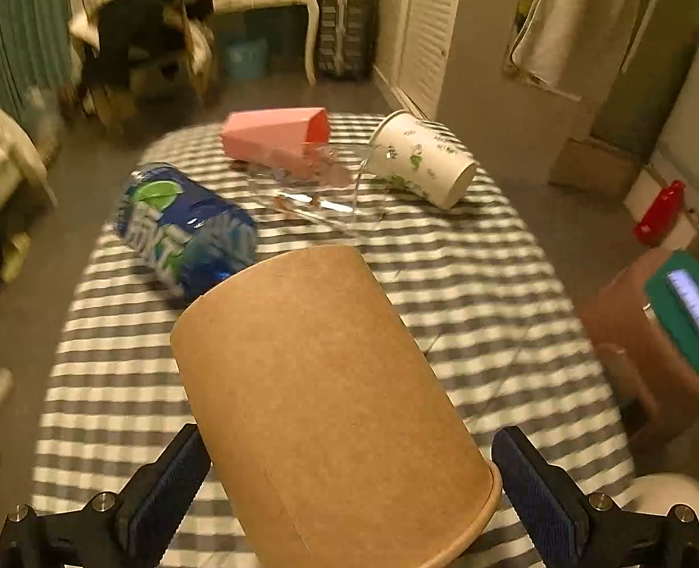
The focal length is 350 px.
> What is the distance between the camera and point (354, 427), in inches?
2.9 inches
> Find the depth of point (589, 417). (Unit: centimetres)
17.7 centimetres
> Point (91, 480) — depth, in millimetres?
136 millimetres
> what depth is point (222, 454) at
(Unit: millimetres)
79 millimetres
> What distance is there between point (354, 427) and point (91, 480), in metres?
0.181 metres
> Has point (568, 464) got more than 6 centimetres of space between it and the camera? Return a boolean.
True
